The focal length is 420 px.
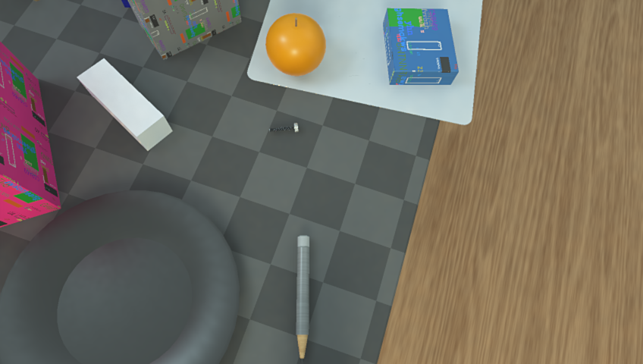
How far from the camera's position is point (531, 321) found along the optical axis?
1.004m

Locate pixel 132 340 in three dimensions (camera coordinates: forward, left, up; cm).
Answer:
(36.3, 16.4, -13.7)

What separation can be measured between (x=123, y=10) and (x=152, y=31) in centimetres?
9.8

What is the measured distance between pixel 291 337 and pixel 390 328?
66.4cm

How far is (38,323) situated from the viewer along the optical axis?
358mm

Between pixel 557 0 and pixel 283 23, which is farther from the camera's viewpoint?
pixel 557 0

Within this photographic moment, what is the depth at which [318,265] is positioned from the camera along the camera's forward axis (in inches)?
15.70

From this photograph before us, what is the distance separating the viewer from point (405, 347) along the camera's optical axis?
0.966 metres

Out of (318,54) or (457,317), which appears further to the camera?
(457,317)

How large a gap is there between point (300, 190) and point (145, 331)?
0.189 meters

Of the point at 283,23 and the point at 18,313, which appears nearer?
the point at 18,313

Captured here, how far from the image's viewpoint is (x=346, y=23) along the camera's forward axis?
0.501 m

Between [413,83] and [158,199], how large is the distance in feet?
0.977

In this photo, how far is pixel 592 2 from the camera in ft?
4.506

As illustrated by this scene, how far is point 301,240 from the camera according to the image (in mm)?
395

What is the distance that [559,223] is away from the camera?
43.18 inches

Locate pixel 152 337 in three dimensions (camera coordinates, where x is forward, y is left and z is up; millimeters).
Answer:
(364, 147, -135)
